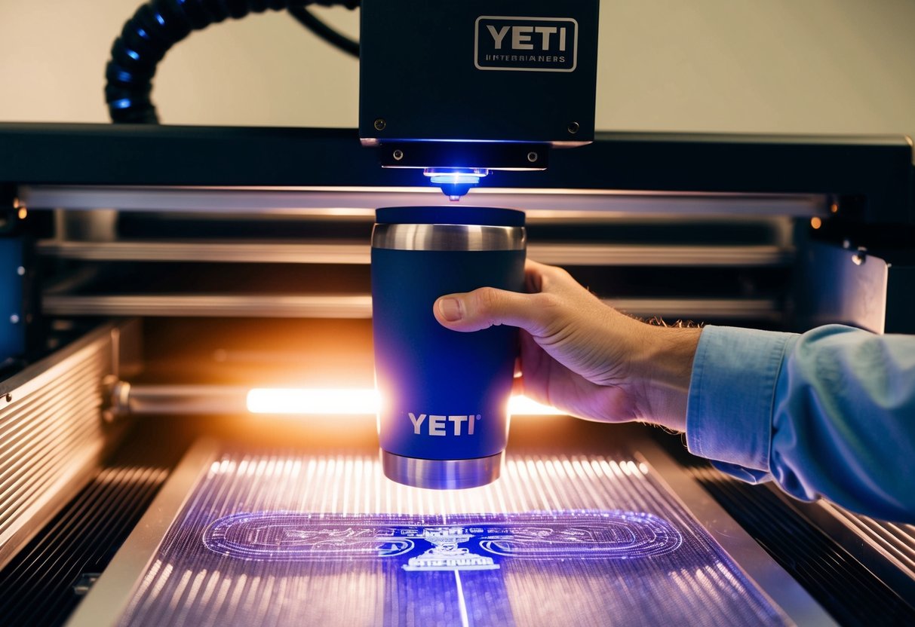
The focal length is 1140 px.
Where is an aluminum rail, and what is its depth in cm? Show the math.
Position in the image: (361, 250)
Opposite edges: (38, 245), (790, 256)
Span in pixels = sqrt((790 - 38)^2 + (256 - 245)^2) = 752 px
True span: about 61.8 cm
Distance from the camera = focal length * true span / span in pixels = 1140 * 61.8 / 752 = 93.7 cm
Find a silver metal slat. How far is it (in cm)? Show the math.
Position in the image: (409, 197)
Opposite edges: (19, 197), (826, 202)
Span in pixels = sqrt((826 - 19)^2 + (202 - 197)^2) = 807 px
True span: about 59.1 cm
Distance from the camera = focal length * true span / span in pixels = 1140 * 59.1 / 807 = 83.5 cm
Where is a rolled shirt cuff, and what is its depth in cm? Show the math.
Position in the image: (734, 395)
Opposite edges: (725, 460), (744, 329)
Span in pixels = sqrt((744 - 725)^2 + (460 - 329)^2) = 132 px
True span: about 8.8 cm
Distance from the camera = focal length * true span / span in pixels = 1140 * 8.8 / 132 = 76.0 cm
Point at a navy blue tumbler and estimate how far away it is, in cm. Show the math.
Position in the image: (437, 357)
Opposite edges: (440, 486), (443, 209)
Span in pixels = sqrt((443 - 440)^2 + (486 - 209)^2) = 277 px
True span: about 17.0 cm
Distance from the camera = focal length * true span / span in pixels = 1140 * 17.0 / 277 = 70.0 cm
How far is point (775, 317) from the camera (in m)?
0.962
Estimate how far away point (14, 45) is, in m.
1.177
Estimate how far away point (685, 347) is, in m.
0.784
